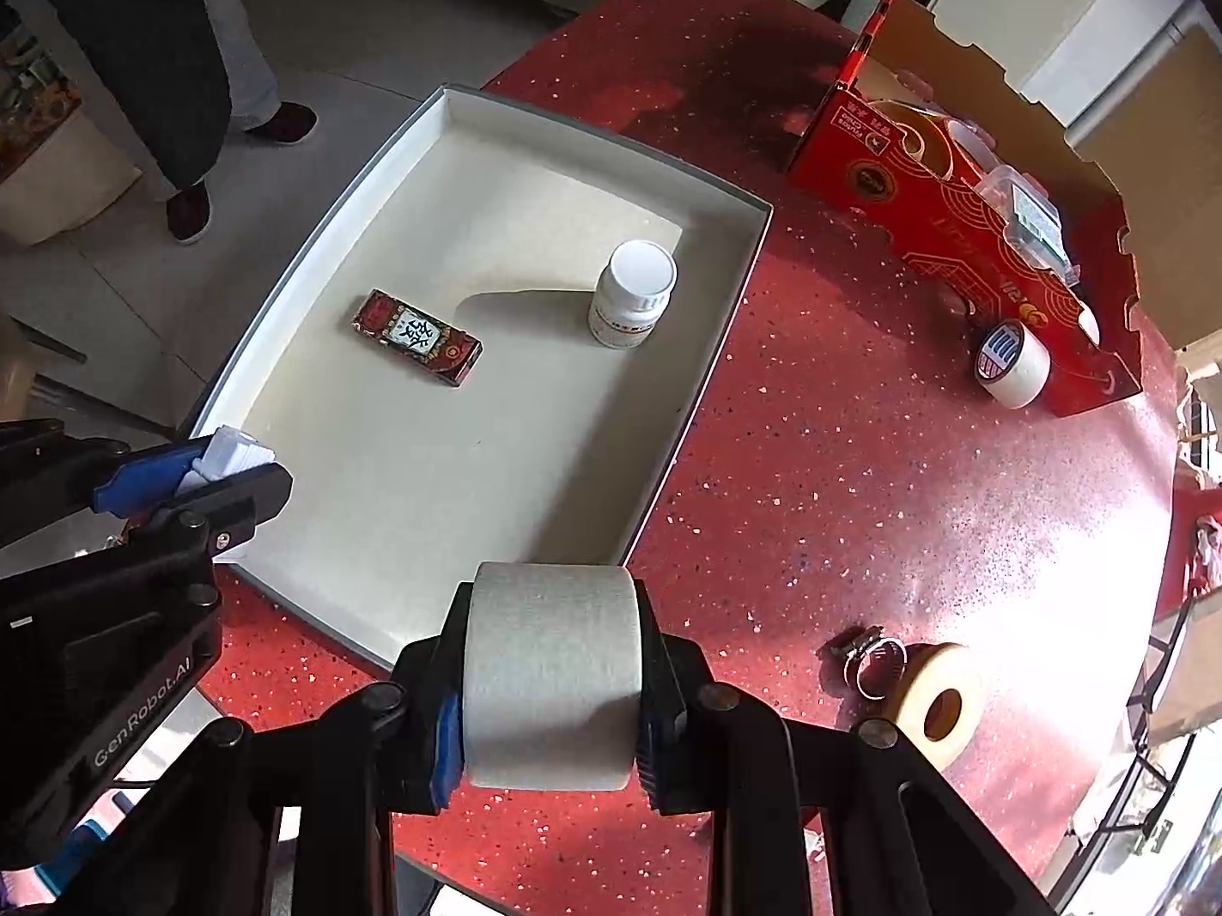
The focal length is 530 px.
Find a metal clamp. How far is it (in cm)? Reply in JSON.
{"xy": [873, 656], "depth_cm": 23.9}
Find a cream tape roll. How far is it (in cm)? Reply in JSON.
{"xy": [936, 702], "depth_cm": 23.0}
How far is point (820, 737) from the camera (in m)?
0.069
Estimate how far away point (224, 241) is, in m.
0.883
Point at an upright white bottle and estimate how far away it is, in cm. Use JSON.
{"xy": [632, 295], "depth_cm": 20.5}
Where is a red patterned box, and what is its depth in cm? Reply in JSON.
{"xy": [418, 337], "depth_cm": 24.6}
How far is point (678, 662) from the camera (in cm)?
8.8
